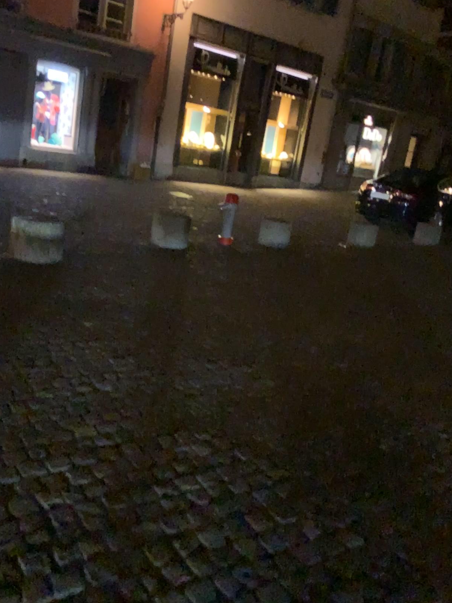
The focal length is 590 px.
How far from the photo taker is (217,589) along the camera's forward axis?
1.82 metres

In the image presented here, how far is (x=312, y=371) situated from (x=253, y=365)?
1.25 feet

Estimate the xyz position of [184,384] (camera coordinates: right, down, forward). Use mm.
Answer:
(-231, 459, 3280)

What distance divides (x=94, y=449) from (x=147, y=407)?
0.50 m

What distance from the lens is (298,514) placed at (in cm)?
226

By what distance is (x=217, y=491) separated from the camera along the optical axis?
233 centimetres

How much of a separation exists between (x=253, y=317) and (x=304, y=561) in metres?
2.83

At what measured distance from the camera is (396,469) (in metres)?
2.71

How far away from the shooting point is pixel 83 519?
205 centimetres

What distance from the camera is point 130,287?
4.96 m

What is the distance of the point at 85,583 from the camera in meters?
1.77

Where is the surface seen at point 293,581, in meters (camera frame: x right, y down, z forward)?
(0.21, 0.88, 1.90)

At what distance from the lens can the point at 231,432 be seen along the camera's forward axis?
2.81m

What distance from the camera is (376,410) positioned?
3324mm

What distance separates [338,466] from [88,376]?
54.6 inches

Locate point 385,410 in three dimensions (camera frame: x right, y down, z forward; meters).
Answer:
(0.89, 0.61, 3.34)
